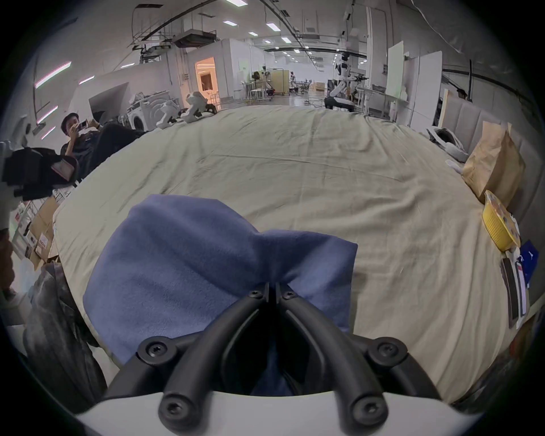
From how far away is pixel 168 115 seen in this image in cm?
74.1

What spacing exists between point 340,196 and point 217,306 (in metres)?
0.195

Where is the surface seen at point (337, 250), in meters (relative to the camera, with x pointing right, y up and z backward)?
(0.052, -0.025, -0.119)

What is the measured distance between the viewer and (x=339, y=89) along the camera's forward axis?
2.691 m

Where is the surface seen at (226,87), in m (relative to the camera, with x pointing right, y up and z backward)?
(-1.917, 5.439, -5.064)

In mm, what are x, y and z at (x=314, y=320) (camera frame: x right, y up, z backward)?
(19, -45, -62)

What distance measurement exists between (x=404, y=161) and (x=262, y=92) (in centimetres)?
596.3

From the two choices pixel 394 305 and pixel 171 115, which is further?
pixel 171 115

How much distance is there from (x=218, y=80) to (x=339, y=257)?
7.832m

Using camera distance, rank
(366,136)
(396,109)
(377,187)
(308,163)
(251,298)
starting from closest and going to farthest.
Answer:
(251,298) < (377,187) < (308,163) < (366,136) < (396,109)

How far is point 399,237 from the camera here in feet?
0.517

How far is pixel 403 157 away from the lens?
313mm

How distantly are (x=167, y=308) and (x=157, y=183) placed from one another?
246 millimetres

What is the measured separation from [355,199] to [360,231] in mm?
57

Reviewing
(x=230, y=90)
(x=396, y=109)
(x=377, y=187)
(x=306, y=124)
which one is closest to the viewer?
(x=377, y=187)

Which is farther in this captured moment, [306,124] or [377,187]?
[306,124]

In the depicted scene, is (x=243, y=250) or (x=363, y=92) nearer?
(x=243, y=250)

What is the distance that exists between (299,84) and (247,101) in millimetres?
2278

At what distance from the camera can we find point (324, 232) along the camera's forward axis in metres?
0.168

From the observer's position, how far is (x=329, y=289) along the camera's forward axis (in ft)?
0.340

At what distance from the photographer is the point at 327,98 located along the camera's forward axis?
2.962 meters

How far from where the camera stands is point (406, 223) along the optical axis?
171 mm

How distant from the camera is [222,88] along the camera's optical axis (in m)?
5.159
